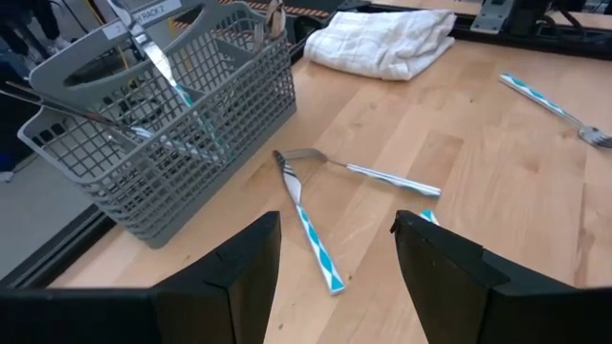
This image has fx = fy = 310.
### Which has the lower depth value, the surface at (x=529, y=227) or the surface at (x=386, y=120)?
The surface at (x=529, y=227).

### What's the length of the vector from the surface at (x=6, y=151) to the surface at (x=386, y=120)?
Around 231.3 cm.

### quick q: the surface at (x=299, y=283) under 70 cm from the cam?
Yes.

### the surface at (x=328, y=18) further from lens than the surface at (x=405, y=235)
Yes.

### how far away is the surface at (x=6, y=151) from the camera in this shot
Around 180.2 cm.

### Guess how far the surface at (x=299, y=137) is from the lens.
Around 47.5 cm.

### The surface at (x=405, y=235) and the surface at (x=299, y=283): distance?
Around 25.0 cm.

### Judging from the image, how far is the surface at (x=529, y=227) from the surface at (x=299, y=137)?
Around 31.3 cm.

